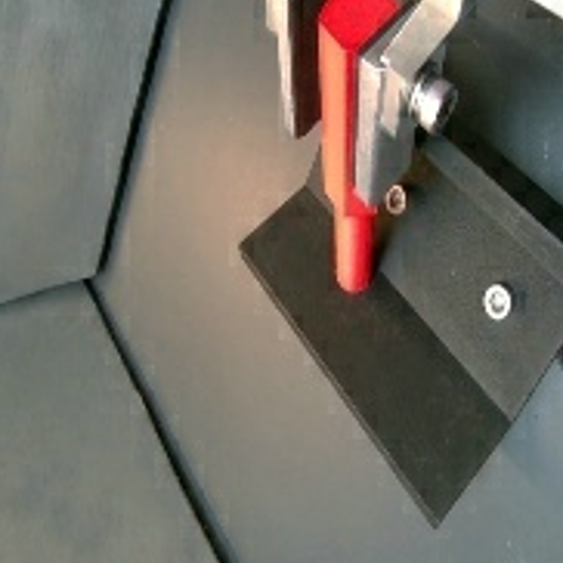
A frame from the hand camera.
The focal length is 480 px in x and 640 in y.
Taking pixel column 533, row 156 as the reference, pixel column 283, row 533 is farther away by 10.2 centimeters.
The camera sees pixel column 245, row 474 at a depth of 28.8 centimeters.
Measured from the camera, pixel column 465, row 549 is 19.7 centimeters away.
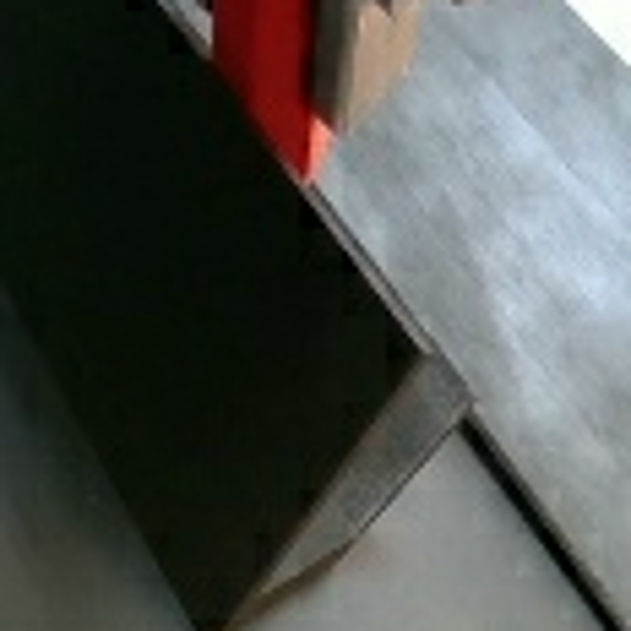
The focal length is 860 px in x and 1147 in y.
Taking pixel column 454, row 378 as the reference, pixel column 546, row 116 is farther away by 22.5 centimeters.
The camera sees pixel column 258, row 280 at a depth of 13.3 centimeters.
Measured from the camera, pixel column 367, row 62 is 13.0 centimeters away.
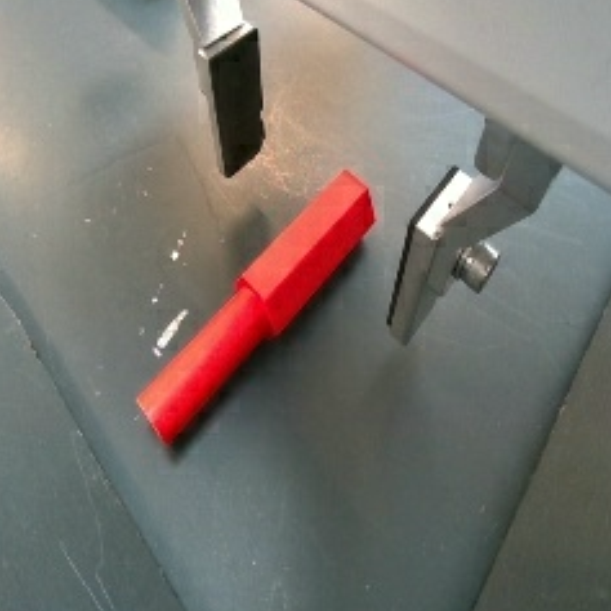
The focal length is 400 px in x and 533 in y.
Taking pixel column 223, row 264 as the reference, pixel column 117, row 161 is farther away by 2.6 centimeters.
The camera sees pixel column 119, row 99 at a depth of 20.9 centimeters.
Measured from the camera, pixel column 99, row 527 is 10.7 centimeters away.
